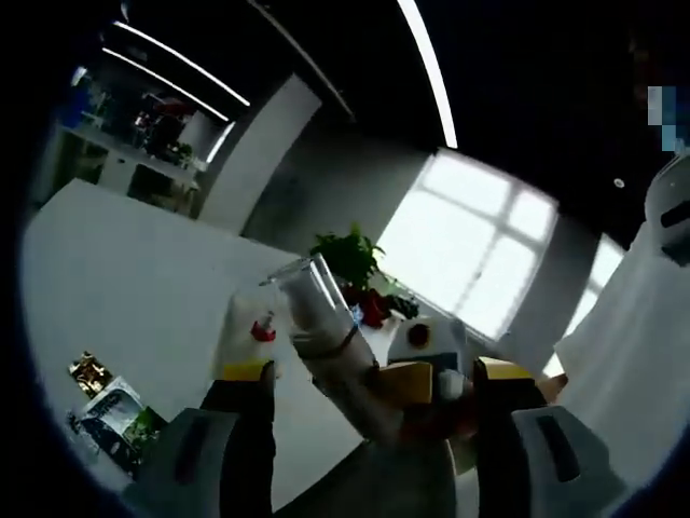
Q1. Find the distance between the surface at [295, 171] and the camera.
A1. 128.9 inches

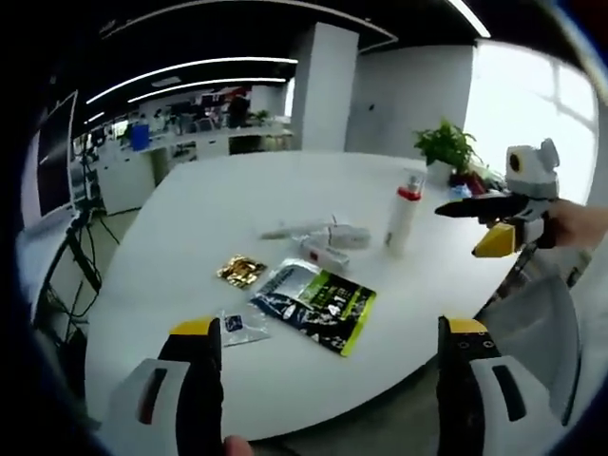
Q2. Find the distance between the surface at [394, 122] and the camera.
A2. 101.0 inches

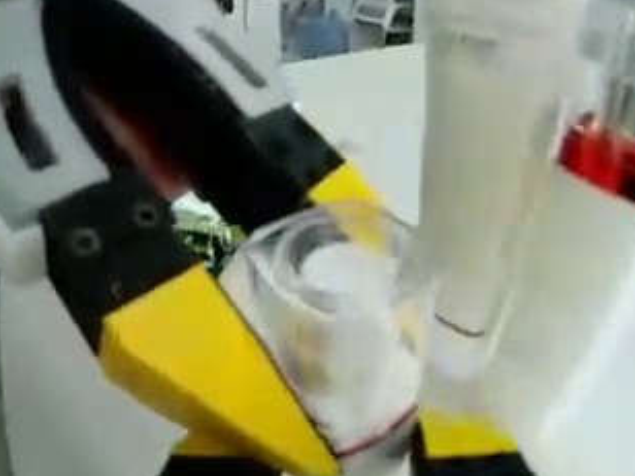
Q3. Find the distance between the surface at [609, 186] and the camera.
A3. 3.4 inches

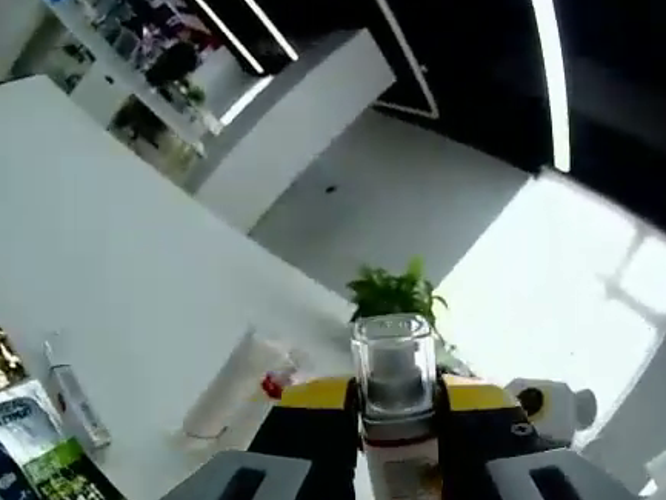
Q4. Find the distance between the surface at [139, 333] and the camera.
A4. 15.3 inches

